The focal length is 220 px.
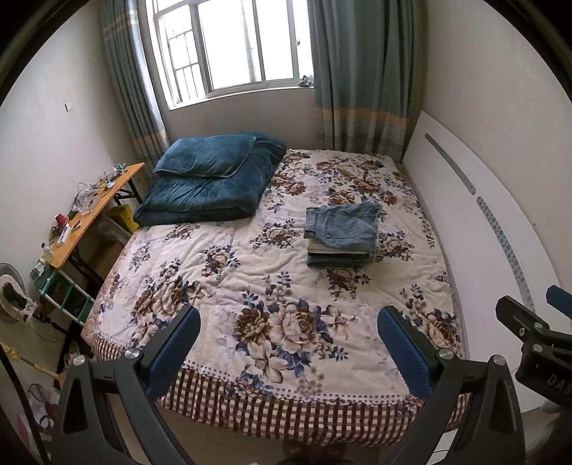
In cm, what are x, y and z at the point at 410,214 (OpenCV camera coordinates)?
(70.6, -16.0, 109.6)

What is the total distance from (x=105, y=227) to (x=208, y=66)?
5.643 feet

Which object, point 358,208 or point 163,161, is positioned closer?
point 358,208

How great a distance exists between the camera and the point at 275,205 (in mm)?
1221

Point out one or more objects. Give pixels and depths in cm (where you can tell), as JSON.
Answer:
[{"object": "pillow", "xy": [205, 156], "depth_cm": 124.9}, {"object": "cluttered orange table", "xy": [89, 211]}, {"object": "floral bedspread", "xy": [229, 272], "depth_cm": 93.4}]

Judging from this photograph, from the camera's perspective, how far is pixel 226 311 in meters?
0.807

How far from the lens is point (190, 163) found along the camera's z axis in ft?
4.141

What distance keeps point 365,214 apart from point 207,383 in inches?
34.94

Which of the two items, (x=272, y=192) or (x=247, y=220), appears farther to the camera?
(x=272, y=192)

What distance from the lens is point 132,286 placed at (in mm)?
914

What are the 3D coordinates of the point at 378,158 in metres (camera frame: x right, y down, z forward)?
(0.718, -0.660, 1.519)

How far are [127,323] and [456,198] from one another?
1.729m

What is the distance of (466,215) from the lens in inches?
30.71

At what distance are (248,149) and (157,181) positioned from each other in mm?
676

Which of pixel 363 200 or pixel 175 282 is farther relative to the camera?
pixel 363 200

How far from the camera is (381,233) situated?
102.2 cm

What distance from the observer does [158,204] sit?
1203 millimetres

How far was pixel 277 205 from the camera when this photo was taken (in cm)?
122.0
